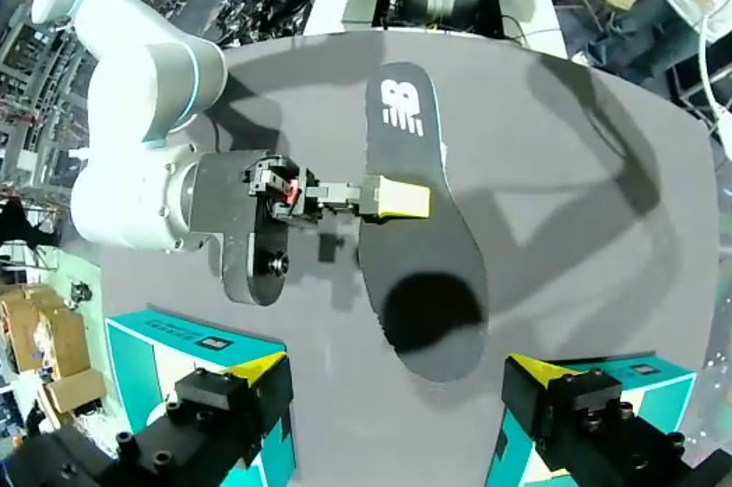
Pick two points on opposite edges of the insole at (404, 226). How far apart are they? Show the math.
Physical span: about 7.7 cm
Opposite edges: (358, 240), (460, 210)
Apparent span = sqrt((460 - 358)^2 + (240 - 210)^2) = 106 px
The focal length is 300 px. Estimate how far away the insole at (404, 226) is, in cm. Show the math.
Distance = focal length * physical span / apparent span = 300 * 7.7 / 106 = 21.8 cm
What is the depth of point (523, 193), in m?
0.47
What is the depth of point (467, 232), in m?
0.21
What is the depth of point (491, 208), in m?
0.47
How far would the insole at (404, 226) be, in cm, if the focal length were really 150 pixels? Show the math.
Distance = focal length * physical span / apparent span = 150 * 7.7 / 106 = 10.9 cm
